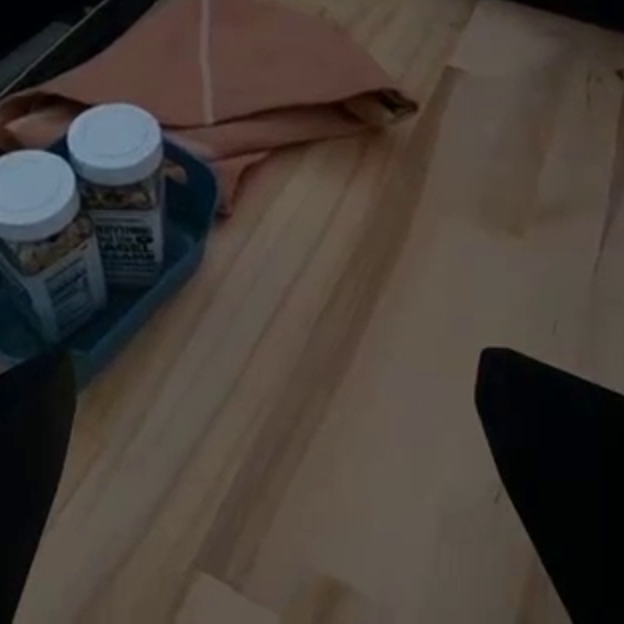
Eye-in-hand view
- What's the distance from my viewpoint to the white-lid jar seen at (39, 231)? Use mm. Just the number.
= 283
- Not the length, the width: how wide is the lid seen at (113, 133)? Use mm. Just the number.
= 43
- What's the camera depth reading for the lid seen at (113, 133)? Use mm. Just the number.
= 310
